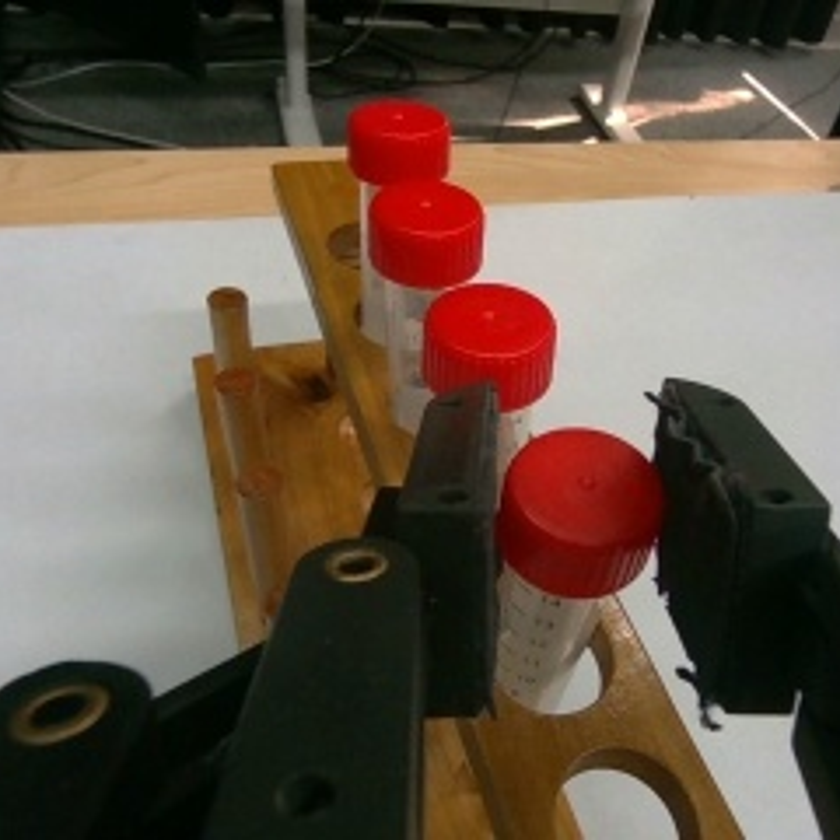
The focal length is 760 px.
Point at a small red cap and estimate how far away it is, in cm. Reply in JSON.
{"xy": [428, 222], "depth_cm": 13.1}
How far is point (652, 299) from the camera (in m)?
0.352
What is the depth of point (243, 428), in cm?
18.0
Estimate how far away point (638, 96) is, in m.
1.960
